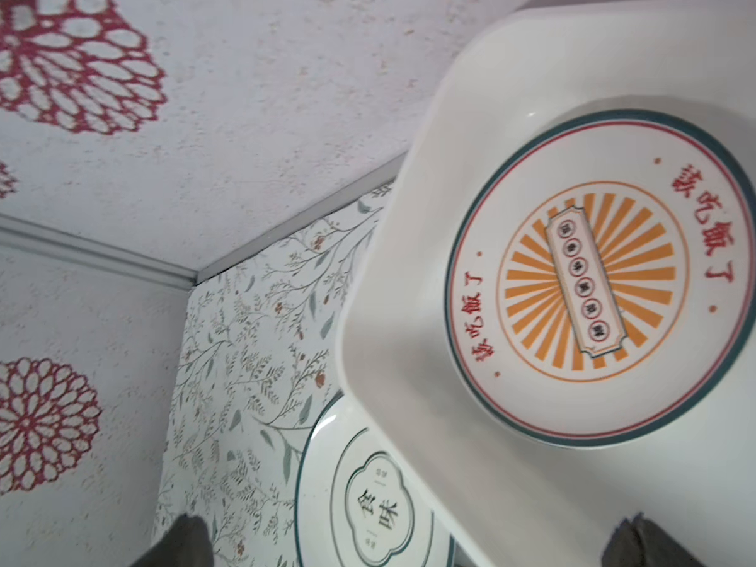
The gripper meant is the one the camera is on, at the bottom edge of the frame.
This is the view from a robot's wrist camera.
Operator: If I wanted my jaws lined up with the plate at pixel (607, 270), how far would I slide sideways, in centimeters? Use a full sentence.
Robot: In the left-right direction, the plate at pixel (607, 270) is displaced from the claw by 10.4 cm right.
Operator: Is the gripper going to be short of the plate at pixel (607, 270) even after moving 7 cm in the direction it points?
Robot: Yep
